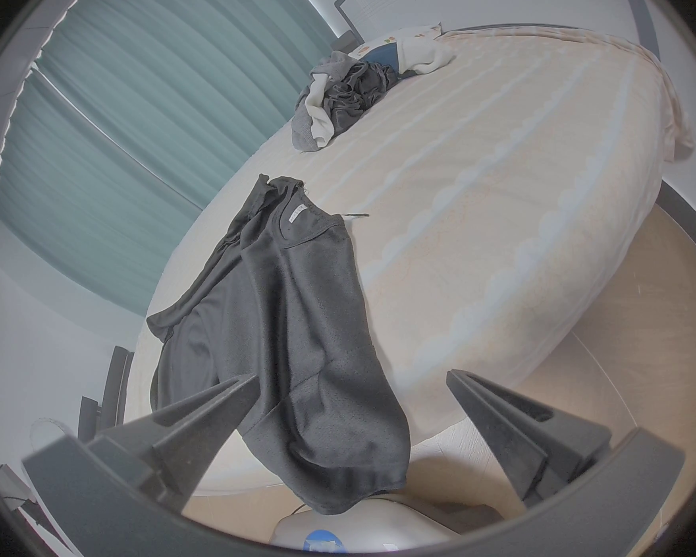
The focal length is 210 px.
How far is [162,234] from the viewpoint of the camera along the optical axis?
55.50 inches

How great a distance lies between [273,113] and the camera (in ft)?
3.95

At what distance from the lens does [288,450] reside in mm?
121

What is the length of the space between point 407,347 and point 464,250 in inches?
2.93

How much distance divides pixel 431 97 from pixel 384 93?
16.8 centimetres

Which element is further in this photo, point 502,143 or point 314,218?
point 314,218

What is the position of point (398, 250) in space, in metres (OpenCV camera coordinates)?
(0.039, -0.021, 0.157)

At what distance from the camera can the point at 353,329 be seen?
0.443 ft

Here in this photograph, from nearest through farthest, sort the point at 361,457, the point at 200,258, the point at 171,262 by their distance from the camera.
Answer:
the point at 361,457 → the point at 200,258 → the point at 171,262

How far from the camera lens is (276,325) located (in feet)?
0.59

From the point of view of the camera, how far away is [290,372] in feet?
0.50

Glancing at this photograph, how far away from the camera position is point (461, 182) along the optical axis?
0.15 meters

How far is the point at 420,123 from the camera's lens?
0.23m

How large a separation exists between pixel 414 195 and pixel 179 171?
1849mm

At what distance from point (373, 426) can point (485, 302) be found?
101mm

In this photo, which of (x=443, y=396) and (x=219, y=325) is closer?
(x=443, y=396)

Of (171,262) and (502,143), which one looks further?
(171,262)

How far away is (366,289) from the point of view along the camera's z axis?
0.16 metres

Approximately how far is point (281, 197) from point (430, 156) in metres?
0.24

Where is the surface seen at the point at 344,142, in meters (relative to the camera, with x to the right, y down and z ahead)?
(-0.005, -0.240, 0.323)

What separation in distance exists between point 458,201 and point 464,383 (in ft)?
0.43

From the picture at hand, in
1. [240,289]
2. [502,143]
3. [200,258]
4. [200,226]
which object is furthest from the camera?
[200,226]

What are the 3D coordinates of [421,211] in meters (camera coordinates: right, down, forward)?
(0.061, -0.055, 0.161)
